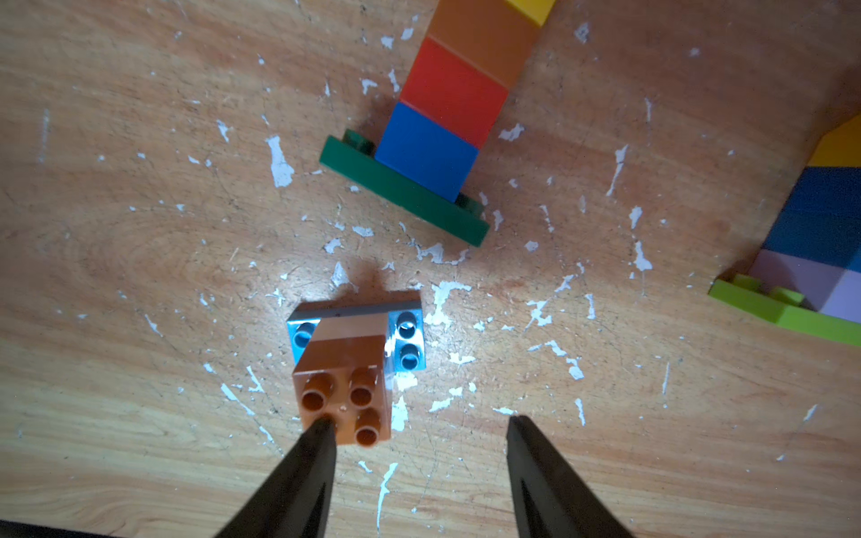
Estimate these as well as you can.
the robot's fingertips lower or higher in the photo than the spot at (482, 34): lower
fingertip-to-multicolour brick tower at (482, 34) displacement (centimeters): right by 1.8, up by 10.5, forward by 5.3
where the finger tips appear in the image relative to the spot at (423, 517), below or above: above
